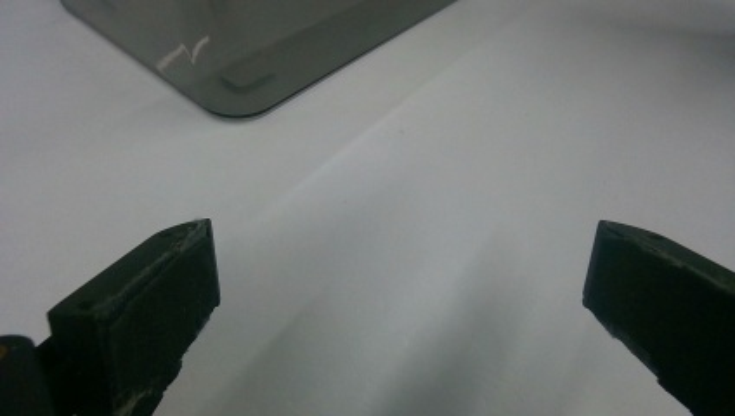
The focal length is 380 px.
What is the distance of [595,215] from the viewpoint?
165 mm

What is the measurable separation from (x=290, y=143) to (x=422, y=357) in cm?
10.6

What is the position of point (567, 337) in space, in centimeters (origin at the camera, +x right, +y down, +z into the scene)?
(7.0, 4.5, 13.0)

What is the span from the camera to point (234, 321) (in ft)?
0.40

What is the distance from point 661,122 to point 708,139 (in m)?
0.03

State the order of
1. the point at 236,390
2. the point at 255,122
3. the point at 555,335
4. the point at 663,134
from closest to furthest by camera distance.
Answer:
the point at 236,390, the point at 555,335, the point at 255,122, the point at 663,134

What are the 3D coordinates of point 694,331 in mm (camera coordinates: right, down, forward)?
(52, 20, 60)

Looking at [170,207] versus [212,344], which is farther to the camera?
[170,207]

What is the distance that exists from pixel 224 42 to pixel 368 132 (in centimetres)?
10.3

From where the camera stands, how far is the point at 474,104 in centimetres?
20.1

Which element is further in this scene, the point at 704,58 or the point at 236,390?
the point at 704,58

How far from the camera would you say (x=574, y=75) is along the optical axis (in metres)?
0.23

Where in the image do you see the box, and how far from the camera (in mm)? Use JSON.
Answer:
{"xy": [241, 85], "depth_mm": 188}

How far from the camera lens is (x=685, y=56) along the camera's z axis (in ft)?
0.85

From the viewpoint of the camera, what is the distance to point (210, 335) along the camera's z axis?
11.8 centimetres

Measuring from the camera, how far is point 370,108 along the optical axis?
19.0 centimetres

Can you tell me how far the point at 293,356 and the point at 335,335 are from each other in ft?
0.05

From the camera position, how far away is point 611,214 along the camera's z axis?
0.545ft
